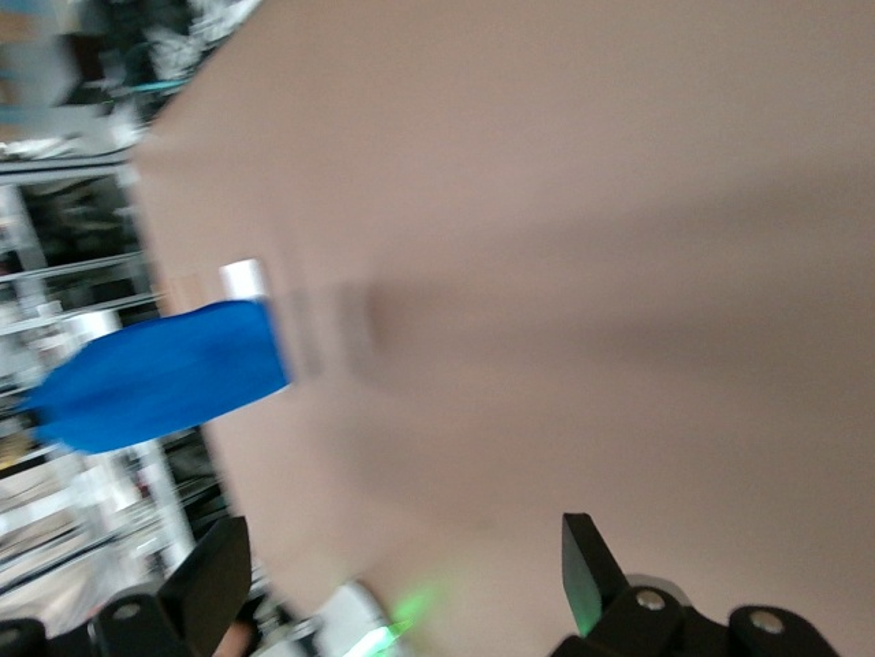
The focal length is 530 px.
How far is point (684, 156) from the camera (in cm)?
36.3
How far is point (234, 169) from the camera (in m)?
0.87
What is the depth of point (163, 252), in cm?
130.8
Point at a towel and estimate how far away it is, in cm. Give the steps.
Position in the image: (160, 374)
Edges: (134, 324), (167, 434)
Span in pixels = √((167 − 134)² + (434 − 324)²) = 115 px
Actual span ≈ 15.8 cm
Distance from the camera = focal length × actual span / span in pixels = 530 × 15.8 / 115 = 72.8 cm
